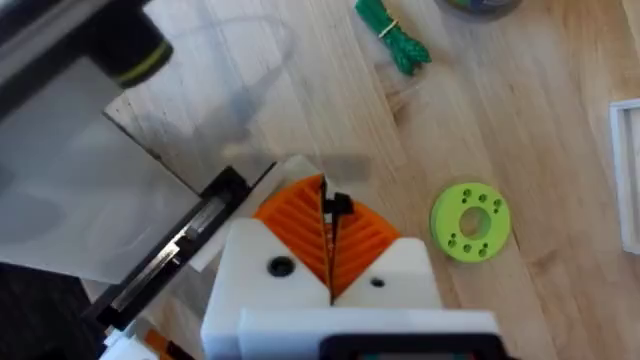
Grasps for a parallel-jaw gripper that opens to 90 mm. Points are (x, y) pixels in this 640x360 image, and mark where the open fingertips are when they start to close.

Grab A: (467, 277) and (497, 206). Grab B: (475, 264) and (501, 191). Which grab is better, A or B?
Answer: B

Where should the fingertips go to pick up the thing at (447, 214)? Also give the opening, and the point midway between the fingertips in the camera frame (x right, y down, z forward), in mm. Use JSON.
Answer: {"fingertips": [[452, 266], [465, 223]], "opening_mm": 51, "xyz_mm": [152, 80, 414]}

